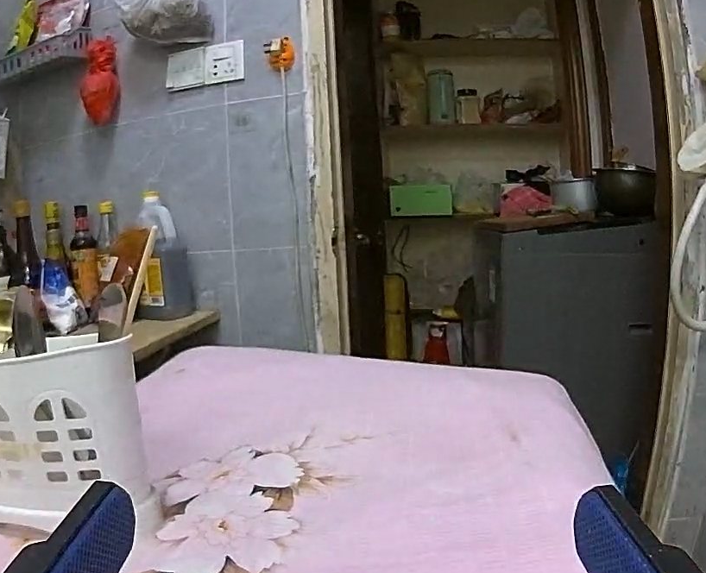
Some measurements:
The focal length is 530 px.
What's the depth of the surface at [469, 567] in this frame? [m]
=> roughly 0.26 m
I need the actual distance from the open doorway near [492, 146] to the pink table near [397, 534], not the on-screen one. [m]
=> roughly 2.11 m
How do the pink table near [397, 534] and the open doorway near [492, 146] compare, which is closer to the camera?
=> the pink table
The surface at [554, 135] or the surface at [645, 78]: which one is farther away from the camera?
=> the surface at [554, 135]
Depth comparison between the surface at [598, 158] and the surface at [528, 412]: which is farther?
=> the surface at [598, 158]
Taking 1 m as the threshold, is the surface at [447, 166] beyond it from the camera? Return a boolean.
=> true
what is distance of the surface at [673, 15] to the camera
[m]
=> roughly 0.81 m
